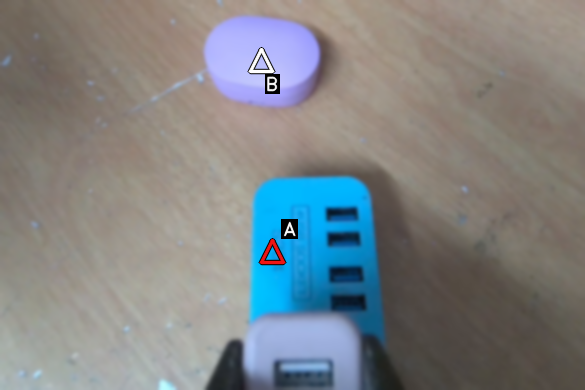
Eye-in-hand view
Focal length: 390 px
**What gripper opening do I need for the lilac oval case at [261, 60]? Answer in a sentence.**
My estimate is 5.9 centimetres.

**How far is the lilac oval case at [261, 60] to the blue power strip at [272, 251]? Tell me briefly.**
Looks like 9.3 centimetres.

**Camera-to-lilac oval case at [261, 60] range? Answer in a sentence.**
The depth is 19.8 centimetres.

